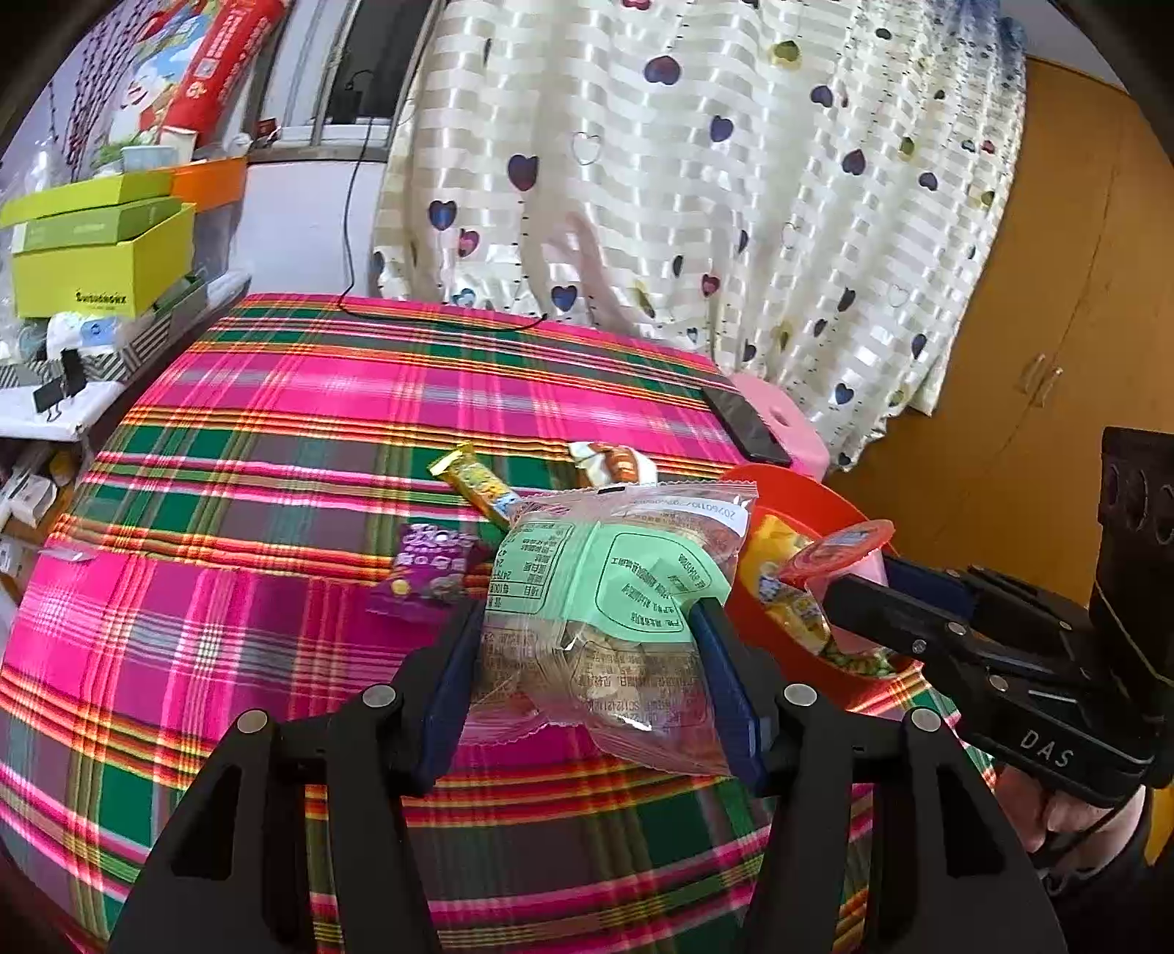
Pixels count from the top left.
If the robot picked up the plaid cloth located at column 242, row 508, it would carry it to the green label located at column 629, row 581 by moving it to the right in the frame.
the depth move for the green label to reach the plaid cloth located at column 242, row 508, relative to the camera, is farther
